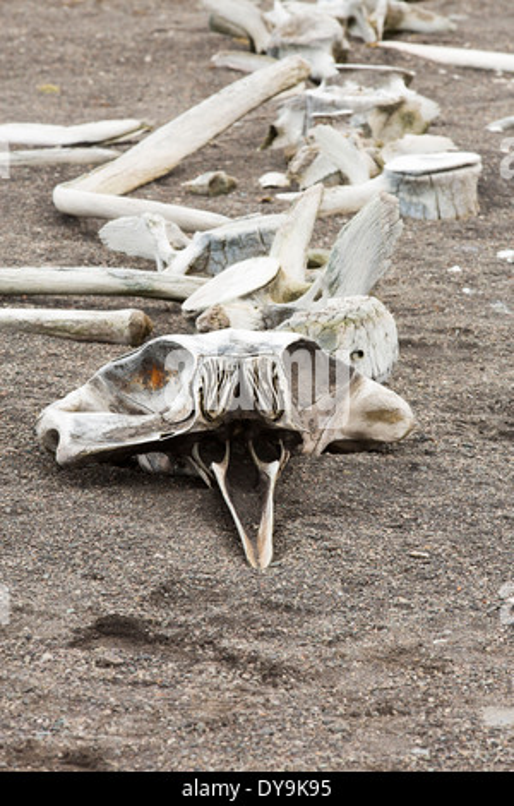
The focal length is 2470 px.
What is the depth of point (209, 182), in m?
13.34
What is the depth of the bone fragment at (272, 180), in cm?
1373.4
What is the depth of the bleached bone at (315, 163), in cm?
1350.0
